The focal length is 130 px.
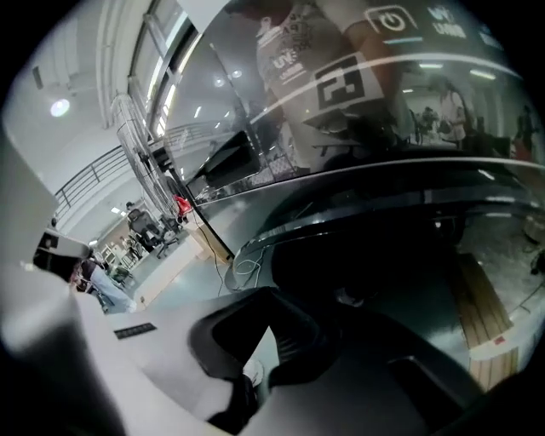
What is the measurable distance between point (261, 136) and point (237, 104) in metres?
0.03

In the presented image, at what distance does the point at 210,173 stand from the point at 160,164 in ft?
2.35

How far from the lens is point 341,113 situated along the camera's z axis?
41 mm

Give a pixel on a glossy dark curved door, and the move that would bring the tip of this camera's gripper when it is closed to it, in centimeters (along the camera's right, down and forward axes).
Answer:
(358,169), offset (4.9, -7.8, -5.4)

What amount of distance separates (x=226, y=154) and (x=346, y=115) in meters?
0.09

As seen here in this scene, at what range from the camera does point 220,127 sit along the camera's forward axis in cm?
7.8

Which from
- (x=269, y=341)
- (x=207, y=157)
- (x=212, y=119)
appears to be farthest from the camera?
(x=269, y=341)

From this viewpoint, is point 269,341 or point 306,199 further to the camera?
point 269,341

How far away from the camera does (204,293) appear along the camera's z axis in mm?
1010

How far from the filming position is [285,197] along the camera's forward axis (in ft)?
0.30

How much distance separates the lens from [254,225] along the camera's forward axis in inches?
5.55

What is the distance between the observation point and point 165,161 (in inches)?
21.26

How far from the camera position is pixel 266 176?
8.7 cm

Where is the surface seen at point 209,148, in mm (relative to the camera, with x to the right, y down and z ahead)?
(-56, -66, 100)

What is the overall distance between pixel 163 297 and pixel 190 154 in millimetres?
1876

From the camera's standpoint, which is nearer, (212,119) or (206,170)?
(212,119)

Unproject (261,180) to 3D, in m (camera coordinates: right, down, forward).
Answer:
(-0.007, -0.030, 0.092)

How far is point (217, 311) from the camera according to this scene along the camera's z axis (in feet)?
0.21
